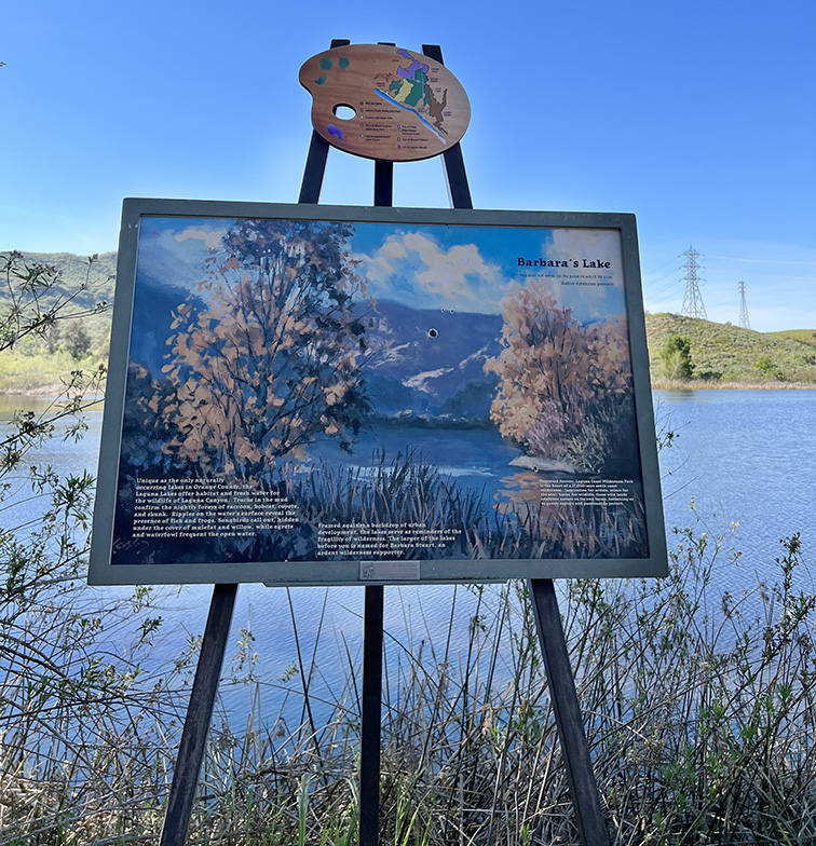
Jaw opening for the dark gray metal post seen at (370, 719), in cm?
Approximately 3.3 cm.
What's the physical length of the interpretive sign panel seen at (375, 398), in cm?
It measures roughly 87.5 cm.
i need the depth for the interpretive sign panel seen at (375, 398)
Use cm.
About 112.4 cm.
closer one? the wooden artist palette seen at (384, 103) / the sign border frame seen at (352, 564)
It's the sign border frame.
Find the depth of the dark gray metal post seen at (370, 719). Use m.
Maybe 1.185 m.
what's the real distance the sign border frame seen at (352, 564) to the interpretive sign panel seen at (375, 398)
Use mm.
266 mm or so.
